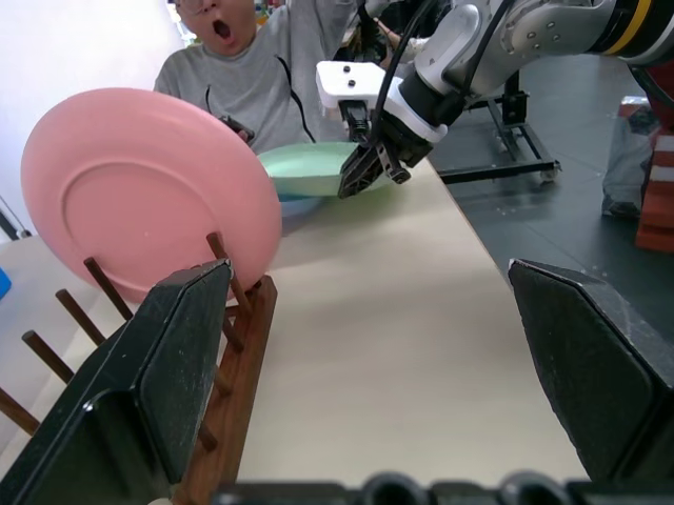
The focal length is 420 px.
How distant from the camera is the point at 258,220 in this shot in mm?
308

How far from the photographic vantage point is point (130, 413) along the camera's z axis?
60mm

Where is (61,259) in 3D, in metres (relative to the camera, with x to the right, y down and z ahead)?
(-0.226, 0.004, 0.339)

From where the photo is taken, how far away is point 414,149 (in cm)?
36.8

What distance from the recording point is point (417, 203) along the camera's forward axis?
45.7 centimetres

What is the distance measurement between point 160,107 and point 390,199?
0.908 ft

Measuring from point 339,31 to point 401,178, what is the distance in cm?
70.0

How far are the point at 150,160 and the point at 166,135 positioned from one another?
21mm

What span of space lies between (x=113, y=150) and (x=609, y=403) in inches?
11.49

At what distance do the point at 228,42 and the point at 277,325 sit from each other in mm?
794

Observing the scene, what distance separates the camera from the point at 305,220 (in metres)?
0.478

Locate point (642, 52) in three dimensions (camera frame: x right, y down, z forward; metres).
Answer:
(0.217, -0.144, 0.291)

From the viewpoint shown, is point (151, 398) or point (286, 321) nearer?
point (151, 398)

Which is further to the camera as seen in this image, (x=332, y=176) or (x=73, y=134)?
(x=332, y=176)

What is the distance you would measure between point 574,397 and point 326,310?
27.6 centimetres

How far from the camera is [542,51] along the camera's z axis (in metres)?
0.291

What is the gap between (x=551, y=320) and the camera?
0.084 m

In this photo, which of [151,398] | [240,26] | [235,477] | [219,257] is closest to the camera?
[151,398]

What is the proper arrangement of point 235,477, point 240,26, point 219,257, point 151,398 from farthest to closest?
1. point 240,26
2. point 219,257
3. point 235,477
4. point 151,398

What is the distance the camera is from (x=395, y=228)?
42.7 cm

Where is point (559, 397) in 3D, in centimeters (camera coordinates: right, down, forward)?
(4.4, 2.8, 8.0)

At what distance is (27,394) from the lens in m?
0.338

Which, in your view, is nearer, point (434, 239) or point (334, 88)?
point (334, 88)
